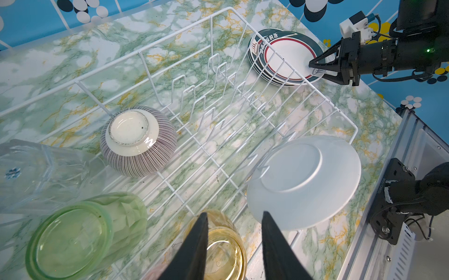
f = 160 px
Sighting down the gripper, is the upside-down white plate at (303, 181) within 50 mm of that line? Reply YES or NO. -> NO
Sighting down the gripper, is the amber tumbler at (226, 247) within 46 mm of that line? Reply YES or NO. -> NO
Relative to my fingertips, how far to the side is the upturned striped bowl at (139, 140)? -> Left by 131 mm
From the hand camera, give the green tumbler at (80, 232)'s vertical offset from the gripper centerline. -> Down by 61 mm
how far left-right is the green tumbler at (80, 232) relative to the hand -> Left by 144 mm
